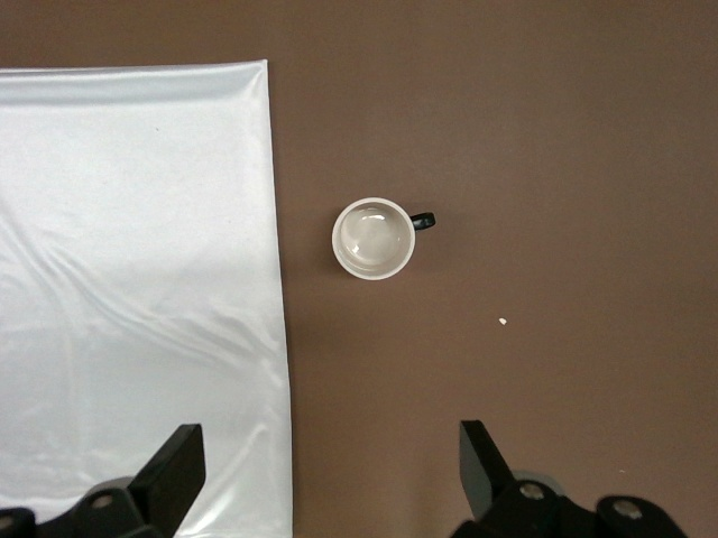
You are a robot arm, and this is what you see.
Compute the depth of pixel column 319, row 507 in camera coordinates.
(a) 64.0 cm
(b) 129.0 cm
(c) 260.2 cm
a
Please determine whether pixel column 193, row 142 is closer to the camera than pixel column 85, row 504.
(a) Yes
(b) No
b
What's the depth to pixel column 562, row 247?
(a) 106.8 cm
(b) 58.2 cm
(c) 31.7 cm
b
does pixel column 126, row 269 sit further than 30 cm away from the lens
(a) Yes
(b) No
a
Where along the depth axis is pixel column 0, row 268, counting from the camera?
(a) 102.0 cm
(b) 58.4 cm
b
